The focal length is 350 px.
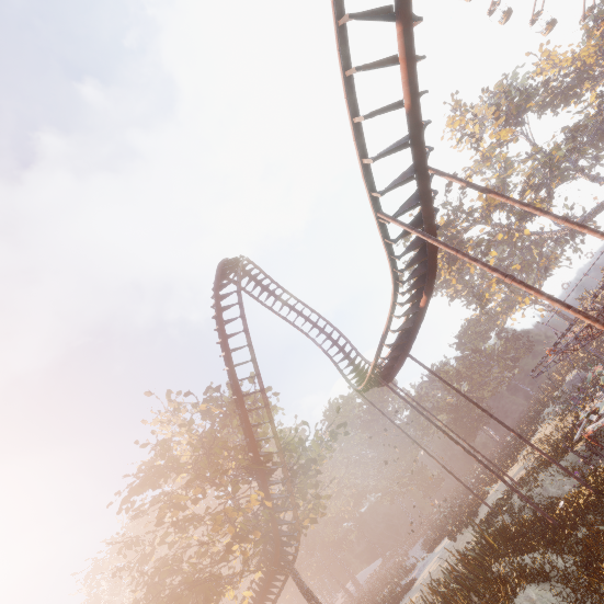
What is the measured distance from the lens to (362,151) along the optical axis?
9.15 m

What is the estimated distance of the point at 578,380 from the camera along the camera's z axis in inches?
1525

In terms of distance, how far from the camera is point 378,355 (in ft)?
54.6

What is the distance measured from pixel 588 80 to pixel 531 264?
3274cm

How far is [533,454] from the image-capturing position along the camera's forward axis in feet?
87.3

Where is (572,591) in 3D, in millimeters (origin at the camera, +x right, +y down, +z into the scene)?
(7256, 7780, 9128)

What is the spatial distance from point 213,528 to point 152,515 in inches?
1530

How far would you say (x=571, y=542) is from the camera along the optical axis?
38.5 feet

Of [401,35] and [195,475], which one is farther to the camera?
[195,475]

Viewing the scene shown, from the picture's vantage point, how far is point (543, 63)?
210ft

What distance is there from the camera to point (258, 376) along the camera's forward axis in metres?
20.2

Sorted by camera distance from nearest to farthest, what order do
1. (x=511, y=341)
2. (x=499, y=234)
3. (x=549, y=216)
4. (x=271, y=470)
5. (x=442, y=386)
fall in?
(x=549, y=216) < (x=271, y=470) < (x=499, y=234) < (x=511, y=341) < (x=442, y=386)

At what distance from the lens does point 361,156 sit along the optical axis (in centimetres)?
917

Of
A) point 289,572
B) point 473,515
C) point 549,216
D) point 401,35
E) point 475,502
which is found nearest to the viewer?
point 401,35

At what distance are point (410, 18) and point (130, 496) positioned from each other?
26003mm

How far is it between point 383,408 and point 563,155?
51294 millimetres

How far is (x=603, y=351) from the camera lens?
38070 mm

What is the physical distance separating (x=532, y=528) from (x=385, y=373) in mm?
8571

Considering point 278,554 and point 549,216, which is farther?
point 278,554

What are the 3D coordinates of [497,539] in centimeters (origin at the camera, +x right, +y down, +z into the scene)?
(798, 977, 1401)

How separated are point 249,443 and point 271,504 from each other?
359 centimetres

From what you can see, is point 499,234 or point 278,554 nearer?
point 278,554

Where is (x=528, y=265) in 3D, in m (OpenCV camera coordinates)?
(41.96, -6.50, 65.65)
